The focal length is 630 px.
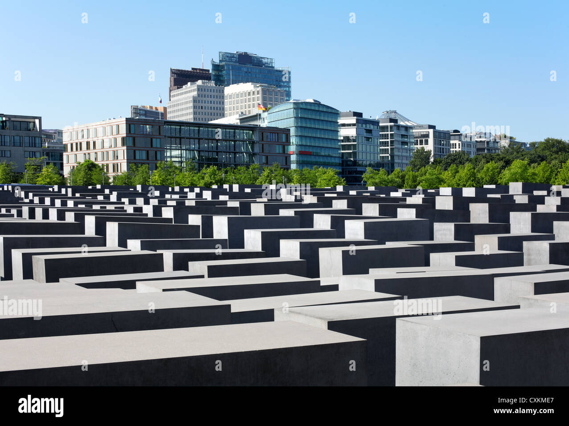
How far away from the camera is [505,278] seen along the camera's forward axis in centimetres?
974

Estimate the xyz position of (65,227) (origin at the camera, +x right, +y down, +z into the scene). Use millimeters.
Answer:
(-5971, 383, 17249)

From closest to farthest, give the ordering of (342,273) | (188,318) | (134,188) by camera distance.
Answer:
(188,318) < (342,273) < (134,188)

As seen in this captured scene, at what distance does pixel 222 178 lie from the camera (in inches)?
2845

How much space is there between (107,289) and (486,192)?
32.6 metres

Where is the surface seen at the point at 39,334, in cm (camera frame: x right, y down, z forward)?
(-249, 124, 643)

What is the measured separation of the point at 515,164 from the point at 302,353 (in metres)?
67.1

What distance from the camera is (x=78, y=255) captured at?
11455 mm

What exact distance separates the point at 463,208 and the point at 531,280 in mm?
16440

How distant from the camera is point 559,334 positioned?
19.8 ft

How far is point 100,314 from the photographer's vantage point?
6630 mm

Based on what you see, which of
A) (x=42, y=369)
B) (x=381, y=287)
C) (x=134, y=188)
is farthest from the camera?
(x=134, y=188)

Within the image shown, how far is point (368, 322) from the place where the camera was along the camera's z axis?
22.5 ft

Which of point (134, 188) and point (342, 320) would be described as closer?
point (342, 320)

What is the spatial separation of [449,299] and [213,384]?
4382 millimetres

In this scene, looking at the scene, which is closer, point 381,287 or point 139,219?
point 381,287

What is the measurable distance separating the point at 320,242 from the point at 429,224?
6.96 metres

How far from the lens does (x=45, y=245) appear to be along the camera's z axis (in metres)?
14.2

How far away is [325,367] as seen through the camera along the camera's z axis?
17.1 ft

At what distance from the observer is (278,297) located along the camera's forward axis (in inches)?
340

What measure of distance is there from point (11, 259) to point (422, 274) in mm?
8610

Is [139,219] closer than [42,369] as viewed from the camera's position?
No

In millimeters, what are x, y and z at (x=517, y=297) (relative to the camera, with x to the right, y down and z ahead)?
(3125, 1132, 8461)
